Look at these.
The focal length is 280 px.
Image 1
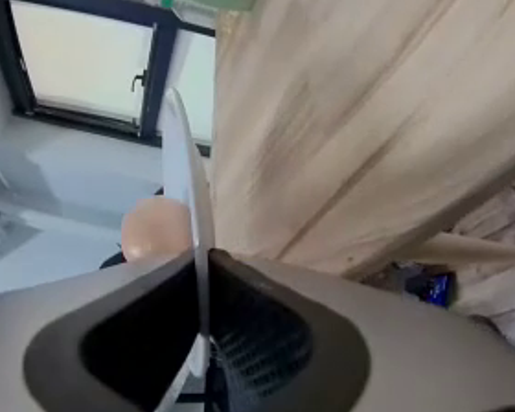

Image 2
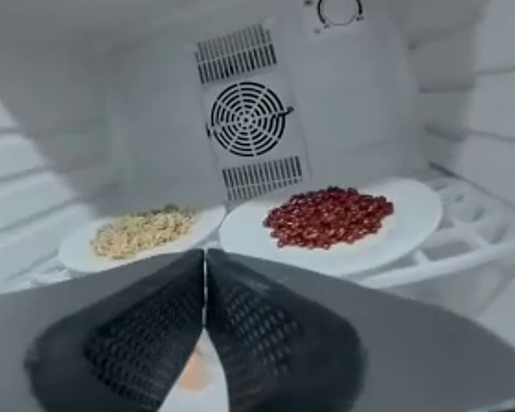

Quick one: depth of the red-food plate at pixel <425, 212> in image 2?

18.2 centimeters or so.

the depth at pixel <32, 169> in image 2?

20.1 centimeters from the camera.

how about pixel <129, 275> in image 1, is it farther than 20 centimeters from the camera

no

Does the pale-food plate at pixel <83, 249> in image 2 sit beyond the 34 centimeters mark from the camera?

no

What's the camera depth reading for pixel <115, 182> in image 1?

The camera is 160.2 centimeters from pixel <115, 182> in image 1.

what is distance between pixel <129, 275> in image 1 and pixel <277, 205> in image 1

About 12.9 centimeters apart.

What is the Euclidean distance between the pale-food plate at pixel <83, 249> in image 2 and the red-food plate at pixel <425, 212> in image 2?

Just about 26.1 centimeters.

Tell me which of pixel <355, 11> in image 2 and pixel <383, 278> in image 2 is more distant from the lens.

Pixel <355, 11> in image 2 is the more distant one.

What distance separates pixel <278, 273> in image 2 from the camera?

It's 9.7 centimeters away.

